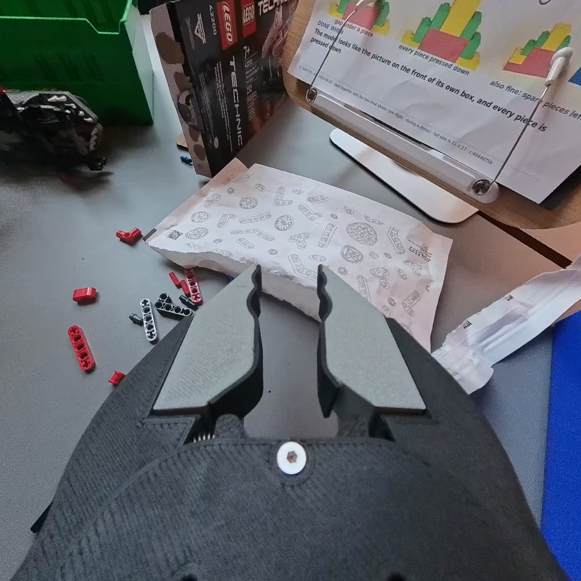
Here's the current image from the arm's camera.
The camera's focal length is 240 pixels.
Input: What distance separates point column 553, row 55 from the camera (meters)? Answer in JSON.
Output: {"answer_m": 0.171}
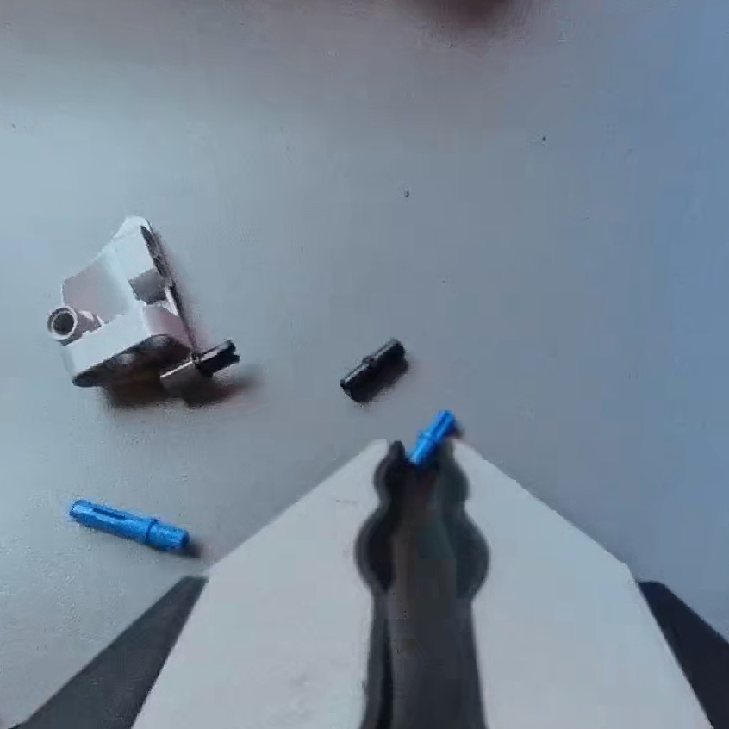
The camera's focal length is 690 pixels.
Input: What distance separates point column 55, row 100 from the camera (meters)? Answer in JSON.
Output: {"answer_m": 0.191}
